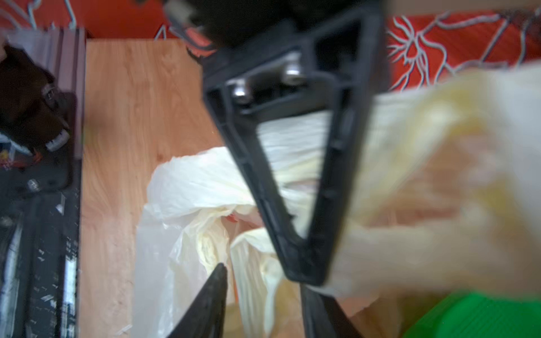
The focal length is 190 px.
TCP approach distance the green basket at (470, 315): 7 cm
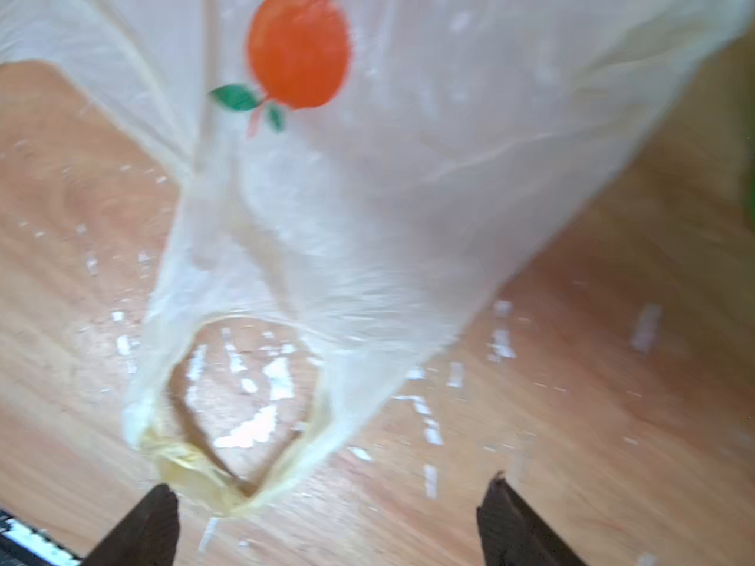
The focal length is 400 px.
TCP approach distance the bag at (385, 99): 18 cm
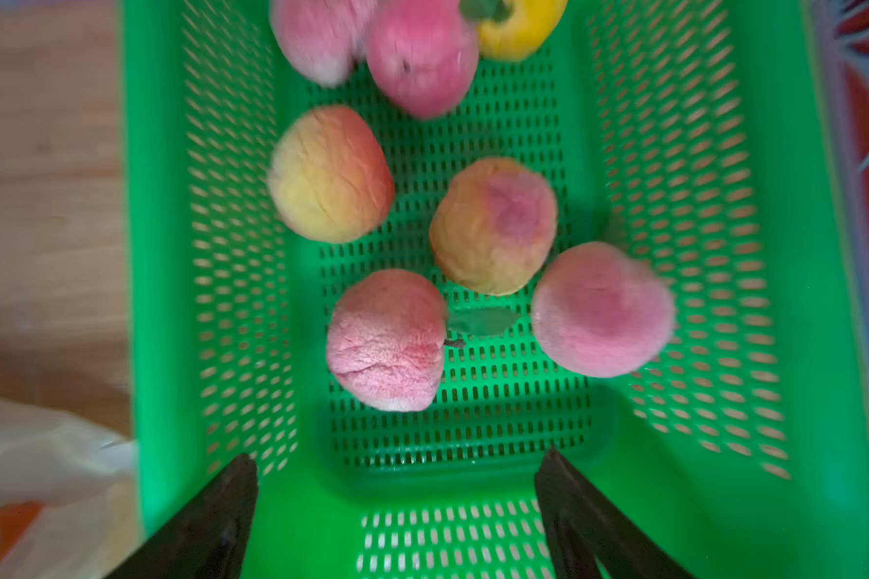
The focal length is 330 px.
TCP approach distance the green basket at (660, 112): 13 cm
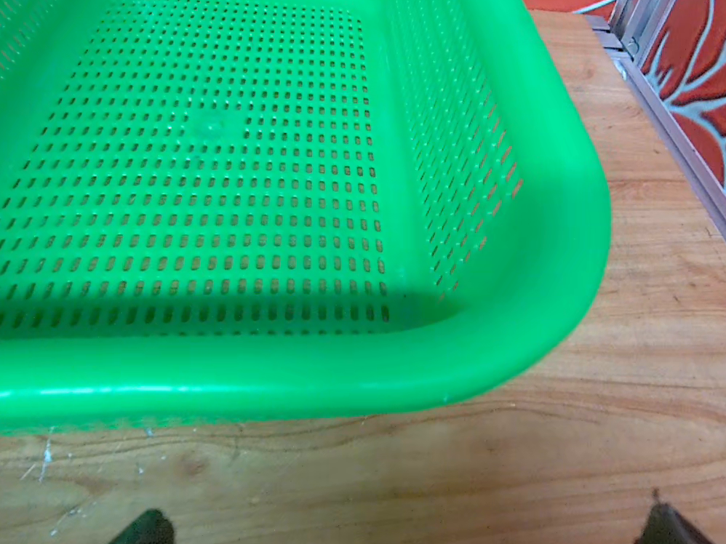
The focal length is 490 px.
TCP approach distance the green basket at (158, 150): 18 cm
